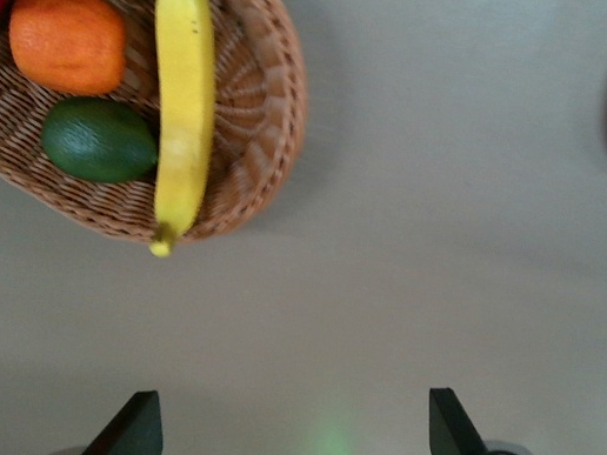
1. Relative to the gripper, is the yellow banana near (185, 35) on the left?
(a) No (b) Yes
b
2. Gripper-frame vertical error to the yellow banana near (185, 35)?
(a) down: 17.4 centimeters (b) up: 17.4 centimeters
b
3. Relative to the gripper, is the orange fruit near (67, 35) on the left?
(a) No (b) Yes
b
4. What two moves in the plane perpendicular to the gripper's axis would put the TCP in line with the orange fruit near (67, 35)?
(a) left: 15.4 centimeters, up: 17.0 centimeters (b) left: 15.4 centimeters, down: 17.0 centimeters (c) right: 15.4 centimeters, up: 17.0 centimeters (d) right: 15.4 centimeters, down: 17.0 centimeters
a
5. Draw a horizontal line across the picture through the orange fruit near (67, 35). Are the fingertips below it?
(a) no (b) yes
b
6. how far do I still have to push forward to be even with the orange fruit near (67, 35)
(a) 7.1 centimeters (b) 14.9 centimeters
b
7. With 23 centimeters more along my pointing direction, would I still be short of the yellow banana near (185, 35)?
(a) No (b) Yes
a
